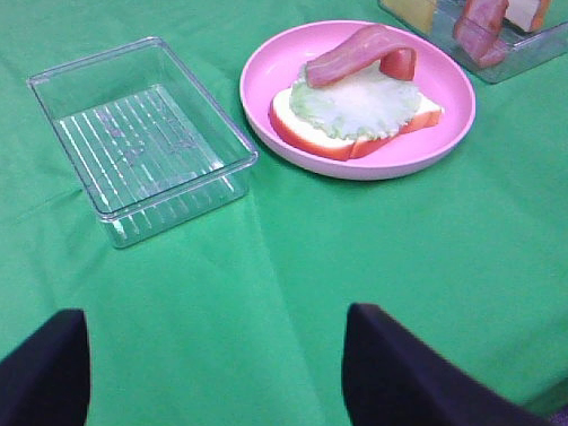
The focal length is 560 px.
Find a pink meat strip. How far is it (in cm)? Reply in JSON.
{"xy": [372, 43], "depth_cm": 50.7}
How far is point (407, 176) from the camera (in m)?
0.480
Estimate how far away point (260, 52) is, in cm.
55.3
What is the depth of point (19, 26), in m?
0.645
